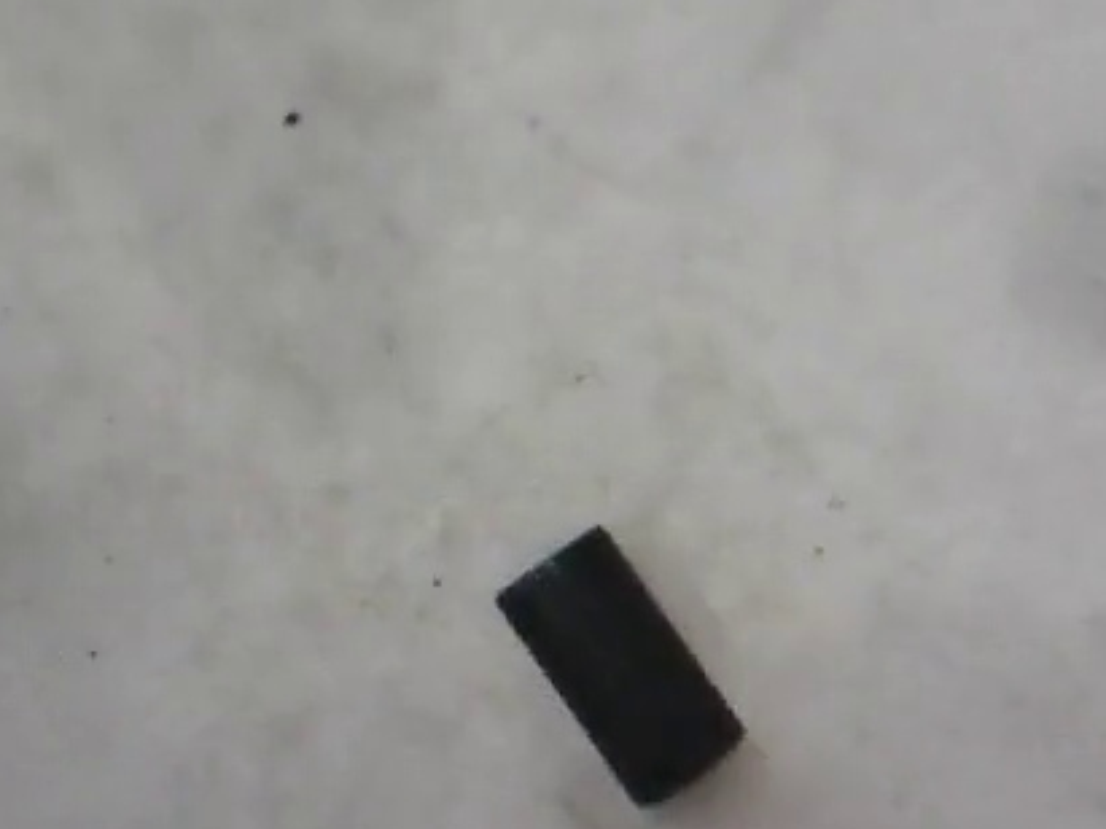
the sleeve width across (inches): 0.7
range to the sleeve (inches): 6.9
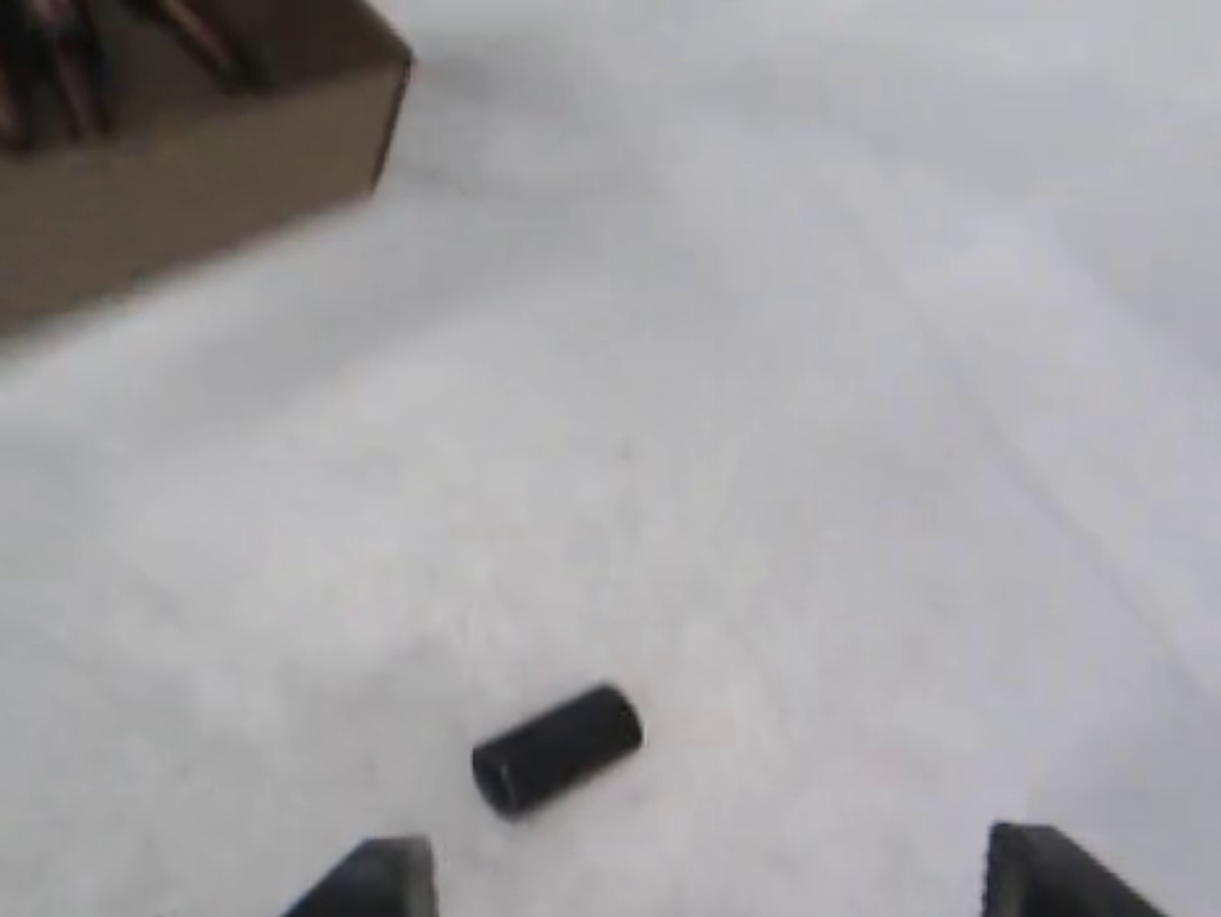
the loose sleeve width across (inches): 0.7
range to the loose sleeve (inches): 11.6
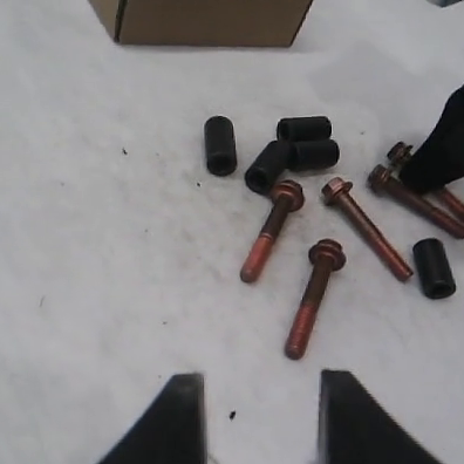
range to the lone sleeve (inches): 12.1
